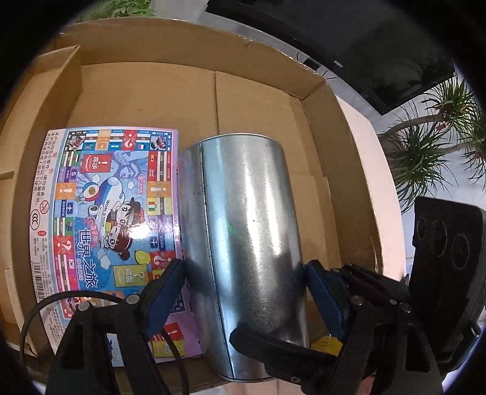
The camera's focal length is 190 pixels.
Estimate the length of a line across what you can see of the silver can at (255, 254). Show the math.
Real size ~ 6.7 cm
Endpoints: (186, 266), (300, 248)
Size in pixels = sqrt((300 - 186)**2 + (266 - 248)**2) = 115 px
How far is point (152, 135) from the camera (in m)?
0.116
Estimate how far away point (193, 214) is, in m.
0.100
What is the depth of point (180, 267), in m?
0.100
